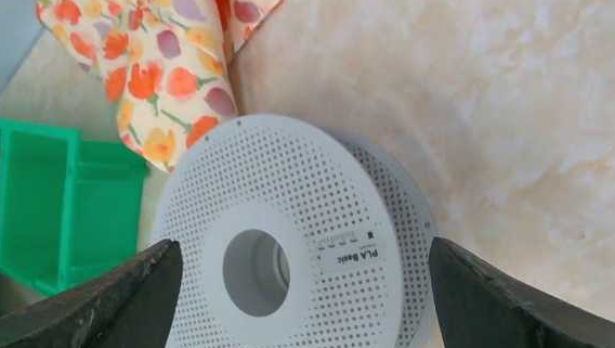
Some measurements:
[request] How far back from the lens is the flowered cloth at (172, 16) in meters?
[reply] The camera is 0.363 m from the flowered cloth at (172, 16).
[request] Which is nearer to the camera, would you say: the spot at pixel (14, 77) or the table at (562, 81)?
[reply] That's the table at (562, 81).
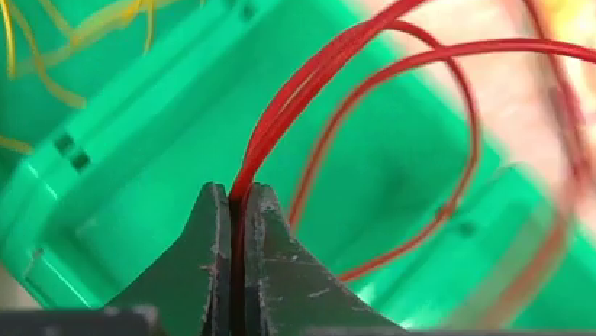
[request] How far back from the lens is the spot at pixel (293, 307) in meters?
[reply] The camera is 0.080 m from the spot at pixel (293, 307).
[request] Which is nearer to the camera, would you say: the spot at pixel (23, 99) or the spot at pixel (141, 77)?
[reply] That's the spot at pixel (141, 77).
